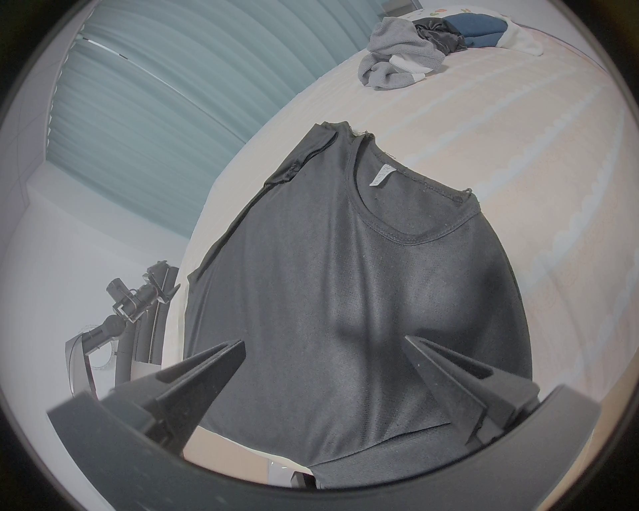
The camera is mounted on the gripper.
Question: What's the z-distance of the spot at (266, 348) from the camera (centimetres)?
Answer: 18.2 cm

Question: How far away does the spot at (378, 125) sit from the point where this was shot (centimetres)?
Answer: 21.7 cm

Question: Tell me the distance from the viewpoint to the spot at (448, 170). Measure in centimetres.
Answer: 13.1 cm

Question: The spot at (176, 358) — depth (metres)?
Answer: 0.392 m

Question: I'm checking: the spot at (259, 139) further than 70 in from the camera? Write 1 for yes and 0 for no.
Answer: 0

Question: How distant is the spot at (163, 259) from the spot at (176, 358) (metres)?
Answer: 2.140 m

